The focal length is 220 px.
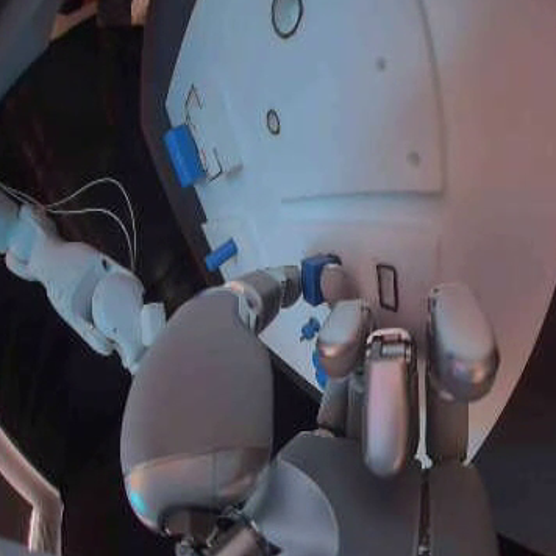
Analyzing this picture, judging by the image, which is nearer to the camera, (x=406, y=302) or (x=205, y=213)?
(x=406, y=302)

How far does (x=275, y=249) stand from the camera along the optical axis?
0.193 m

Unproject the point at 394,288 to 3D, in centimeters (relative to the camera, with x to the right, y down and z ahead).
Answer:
(6.1, 0.3, 10.1)

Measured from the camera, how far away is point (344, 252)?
0.122m

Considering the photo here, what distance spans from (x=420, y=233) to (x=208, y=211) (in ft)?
0.961

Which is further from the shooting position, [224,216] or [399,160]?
[224,216]

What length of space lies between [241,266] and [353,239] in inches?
7.04

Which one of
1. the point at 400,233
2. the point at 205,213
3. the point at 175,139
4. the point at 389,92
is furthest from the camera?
the point at 205,213

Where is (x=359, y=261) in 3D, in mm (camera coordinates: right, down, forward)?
(46, -8, 114)

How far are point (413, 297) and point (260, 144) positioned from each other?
0.423 feet

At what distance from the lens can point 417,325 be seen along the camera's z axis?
96 mm

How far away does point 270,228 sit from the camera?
0.609 feet

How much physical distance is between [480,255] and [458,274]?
0.013m

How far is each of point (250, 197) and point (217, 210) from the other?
100 mm

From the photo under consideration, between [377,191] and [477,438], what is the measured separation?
0.514 ft

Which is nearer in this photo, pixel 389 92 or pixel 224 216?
pixel 389 92

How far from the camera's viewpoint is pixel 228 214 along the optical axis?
0.251 meters

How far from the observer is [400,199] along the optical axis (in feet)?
0.274

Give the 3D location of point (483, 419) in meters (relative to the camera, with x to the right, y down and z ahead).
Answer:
(0.133, 0.071, 0.080)

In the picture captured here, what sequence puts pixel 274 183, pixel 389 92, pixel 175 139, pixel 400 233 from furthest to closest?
pixel 175 139, pixel 274 183, pixel 400 233, pixel 389 92

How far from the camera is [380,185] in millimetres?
83

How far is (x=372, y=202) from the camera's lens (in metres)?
0.096

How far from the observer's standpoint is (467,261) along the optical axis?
0.067 m
